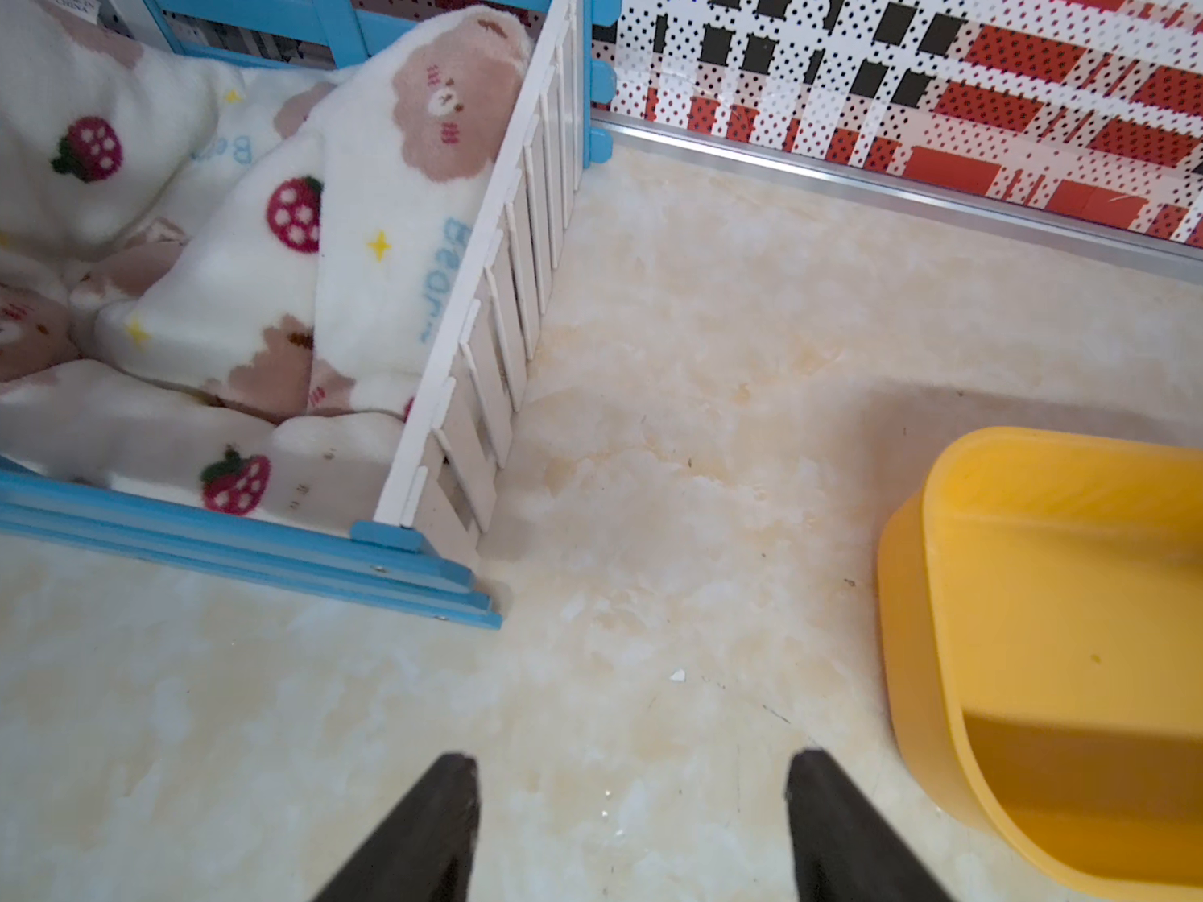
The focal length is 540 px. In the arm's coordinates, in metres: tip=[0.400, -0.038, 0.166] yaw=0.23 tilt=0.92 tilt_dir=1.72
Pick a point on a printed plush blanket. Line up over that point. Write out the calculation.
Printed plush blanket: at (155, 246)
Where the gripper would land: (590, 764)
Gap right in the picture ~ -0.229 m
Gap up in the picture ~ 0.222 m
Picture right, in the arm's axes = (cos(yaw), sin(yaw)) = (cos(0.23), sin(0.23)) = (0.974, 0.228)
Picture up, in the arm's axes = (-sin(yaw), cos(yaw)) = (-0.228, 0.974)
Move = gap right * picture right + gap up * picture up = -0.229 * (0.974, 0.228) + 0.222 * (-0.228, 0.974) = (-0.274, 0.164) m
New position = tip + move = (0.400, -0.038) + (-0.274, 0.164) = (0.126, 0.126) m
Length of the move = sqrt((-0.274)**2 + 0.164**2) = 0.319 m
Lined up already (within 0.02 m)? 0.319 >= 0.02, so no
